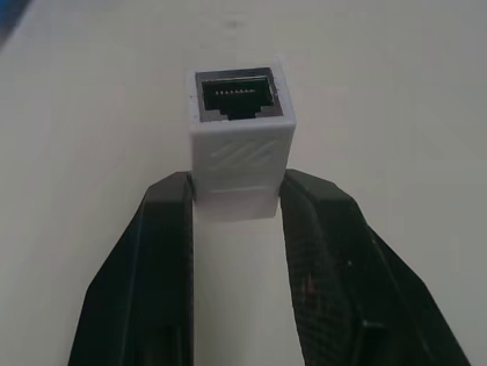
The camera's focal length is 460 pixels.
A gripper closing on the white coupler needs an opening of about 1.9 centimeters.
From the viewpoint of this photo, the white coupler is 8.3 centimeters away.
